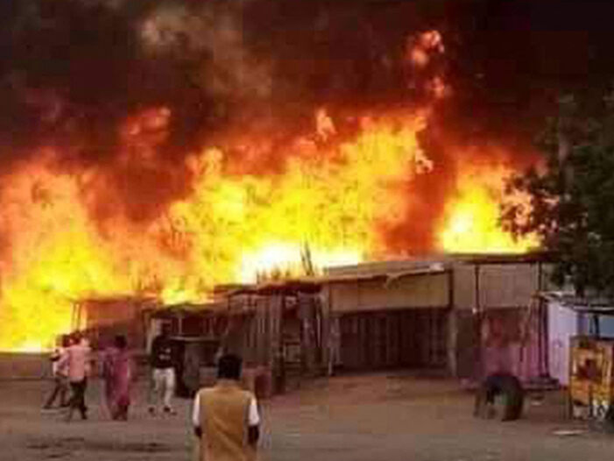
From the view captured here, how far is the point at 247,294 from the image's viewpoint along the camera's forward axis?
126 feet

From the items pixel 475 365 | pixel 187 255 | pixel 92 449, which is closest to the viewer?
pixel 92 449

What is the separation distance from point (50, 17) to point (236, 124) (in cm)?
623

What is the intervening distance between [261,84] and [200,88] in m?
1.80

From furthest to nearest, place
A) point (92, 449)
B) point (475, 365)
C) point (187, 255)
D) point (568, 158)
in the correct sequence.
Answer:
point (187, 255) > point (475, 365) > point (568, 158) > point (92, 449)

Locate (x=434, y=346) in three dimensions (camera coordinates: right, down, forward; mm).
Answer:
(2819, 2585, 38951)

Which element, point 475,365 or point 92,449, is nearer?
point 92,449

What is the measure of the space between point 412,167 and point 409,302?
12.5m

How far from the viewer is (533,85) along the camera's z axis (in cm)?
4928

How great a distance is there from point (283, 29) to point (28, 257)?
9956 millimetres

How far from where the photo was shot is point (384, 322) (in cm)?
3941

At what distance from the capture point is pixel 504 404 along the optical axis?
29.3m

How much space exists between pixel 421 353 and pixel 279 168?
437 inches

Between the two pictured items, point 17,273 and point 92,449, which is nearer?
point 92,449

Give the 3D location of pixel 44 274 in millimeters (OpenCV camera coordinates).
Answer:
(-7401, 1248, 48590)

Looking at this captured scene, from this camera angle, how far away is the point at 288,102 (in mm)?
50103

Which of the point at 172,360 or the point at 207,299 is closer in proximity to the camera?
the point at 172,360

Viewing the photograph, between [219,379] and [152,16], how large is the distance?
134ft

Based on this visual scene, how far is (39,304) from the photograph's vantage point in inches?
1897

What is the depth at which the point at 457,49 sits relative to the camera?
50142 mm

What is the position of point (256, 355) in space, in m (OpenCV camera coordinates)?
(-1.12, 2.75, 38.29)

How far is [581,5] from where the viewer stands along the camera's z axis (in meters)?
49.4

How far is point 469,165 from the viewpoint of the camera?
4934 centimetres
